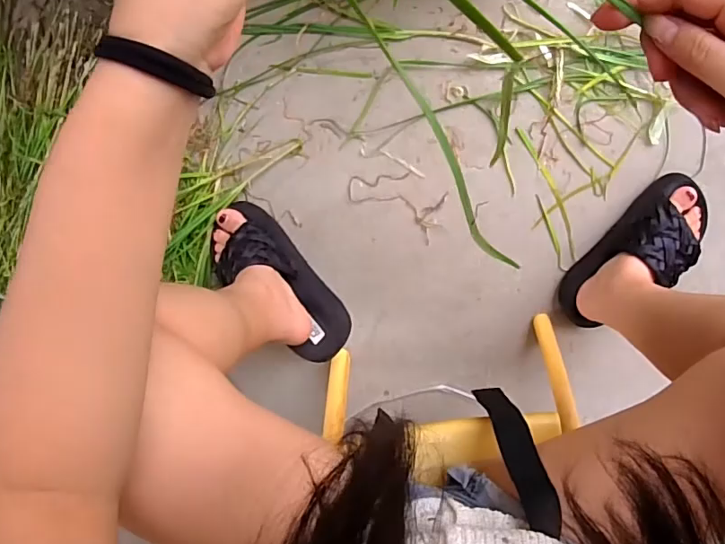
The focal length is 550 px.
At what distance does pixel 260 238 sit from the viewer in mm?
700

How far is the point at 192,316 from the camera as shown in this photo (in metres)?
0.396

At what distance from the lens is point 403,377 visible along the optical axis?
0.791 metres

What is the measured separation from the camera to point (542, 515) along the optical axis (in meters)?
0.376

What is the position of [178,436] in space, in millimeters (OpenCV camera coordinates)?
(-112, 95, 306)

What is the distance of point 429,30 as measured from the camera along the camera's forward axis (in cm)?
64.7

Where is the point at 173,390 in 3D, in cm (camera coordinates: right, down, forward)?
(-11.6, 7.0, 31.7)

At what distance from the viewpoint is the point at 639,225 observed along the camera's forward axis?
0.621m

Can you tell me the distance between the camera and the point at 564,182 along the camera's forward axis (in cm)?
68.0

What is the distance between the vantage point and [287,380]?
80.9 centimetres

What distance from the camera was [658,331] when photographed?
0.447 metres
